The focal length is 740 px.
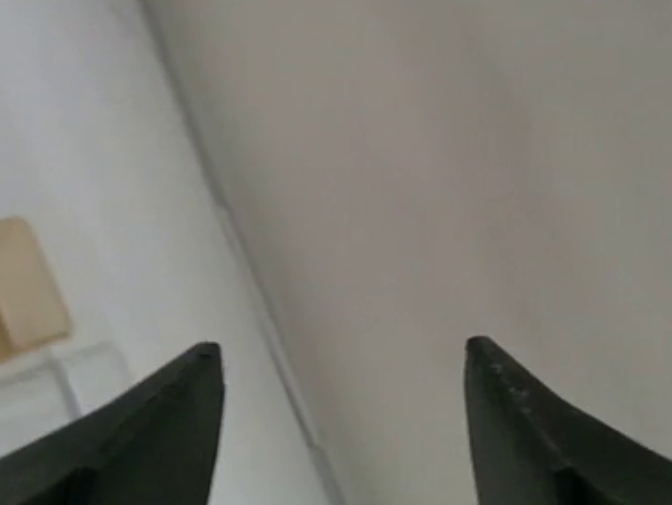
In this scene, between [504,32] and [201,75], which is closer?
[504,32]

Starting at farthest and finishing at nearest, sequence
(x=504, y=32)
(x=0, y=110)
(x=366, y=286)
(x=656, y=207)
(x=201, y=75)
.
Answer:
1. (x=201, y=75)
2. (x=366, y=286)
3. (x=0, y=110)
4. (x=504, y=32)
5. (x=656, y=207)

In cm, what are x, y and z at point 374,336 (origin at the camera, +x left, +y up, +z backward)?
(-3.2, -7.1, -61.6)

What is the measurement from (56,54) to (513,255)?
1.309ft

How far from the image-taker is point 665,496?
0.068 meters

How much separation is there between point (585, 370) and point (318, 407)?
0.256 meters

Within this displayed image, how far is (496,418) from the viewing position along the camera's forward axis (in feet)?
0.344

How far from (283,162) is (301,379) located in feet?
0.649

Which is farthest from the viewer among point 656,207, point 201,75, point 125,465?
point 201,75

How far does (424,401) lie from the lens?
1.961 ft

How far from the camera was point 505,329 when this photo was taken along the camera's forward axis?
0.542 m

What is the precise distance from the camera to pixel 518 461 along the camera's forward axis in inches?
3.49

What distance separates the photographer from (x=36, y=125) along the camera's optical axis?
0.568m

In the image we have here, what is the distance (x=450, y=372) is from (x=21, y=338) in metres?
0.313

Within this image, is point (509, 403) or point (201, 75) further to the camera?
point (201, 75)

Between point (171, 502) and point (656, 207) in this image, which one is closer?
point (171, 502)

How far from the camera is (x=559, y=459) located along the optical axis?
83mm

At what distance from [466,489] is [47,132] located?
433 millimetres

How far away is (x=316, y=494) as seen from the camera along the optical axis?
2.098 feet

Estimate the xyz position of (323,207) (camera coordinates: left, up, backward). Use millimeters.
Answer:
(10, 38, -623)

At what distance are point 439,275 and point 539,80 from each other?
16.4 cm

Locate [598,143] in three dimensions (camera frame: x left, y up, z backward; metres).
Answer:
(-0.174, 0.072, -0.479)

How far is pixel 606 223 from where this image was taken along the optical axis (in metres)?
0.485
